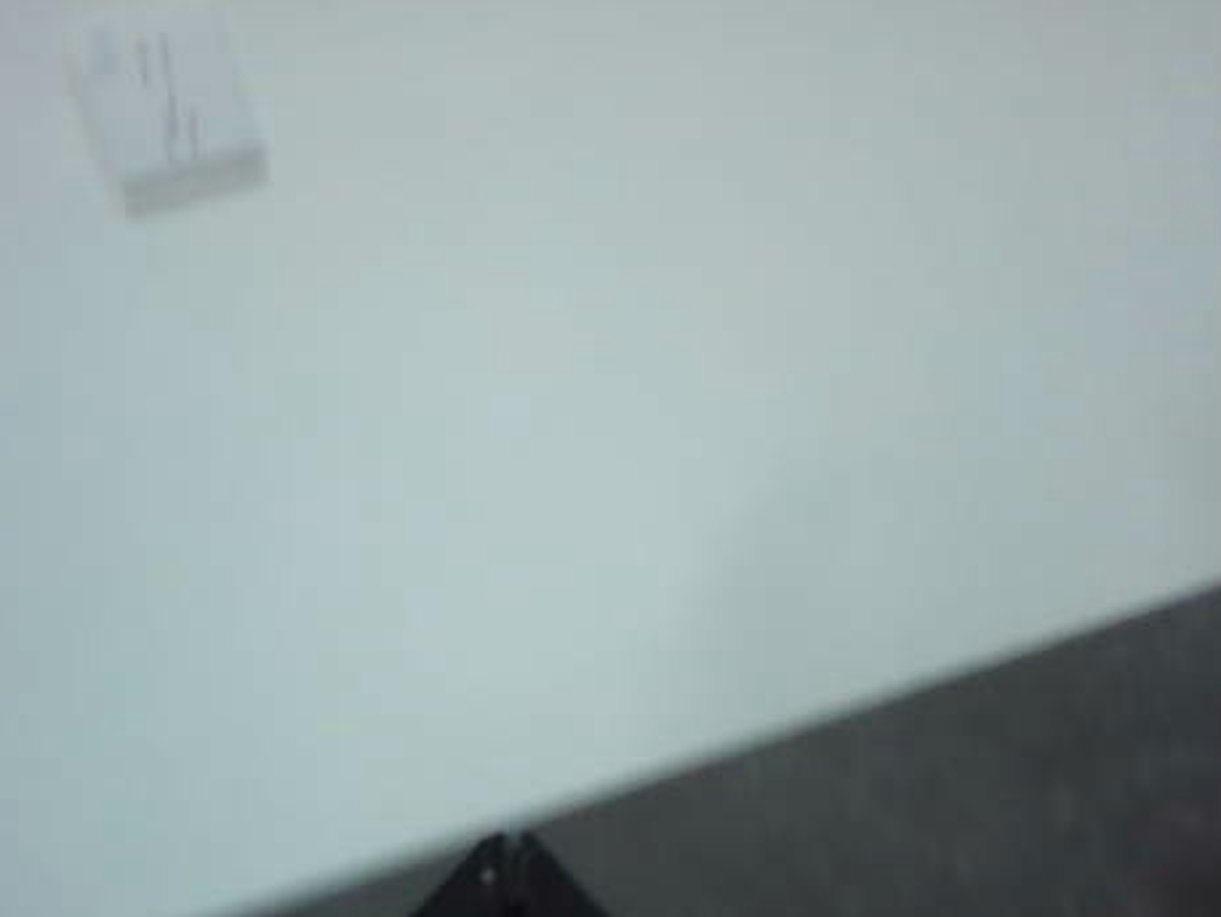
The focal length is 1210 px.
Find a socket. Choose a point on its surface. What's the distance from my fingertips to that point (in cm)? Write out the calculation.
Where the fingertips would meet: at (507, 876), depth ≈ 13.3 cm
Socket: at (169, 118), depth ≈ 69.8 cm
Ahead = object depth - fingertip depth = 69.8 - 13.3 = 56.5 cm
Right of the fingertips ≈ -19.4 cm
Down from the fingertips ≈ -32.2 cm
Total distance = sqrt(ahead^2 + right^2 + down^2) = sqrt(56.5^2 + (-19.4)^2 + (-32.2)^2) = 67.9 cm
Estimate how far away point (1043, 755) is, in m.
0.761
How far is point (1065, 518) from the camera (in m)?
0.909
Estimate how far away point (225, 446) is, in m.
0.760
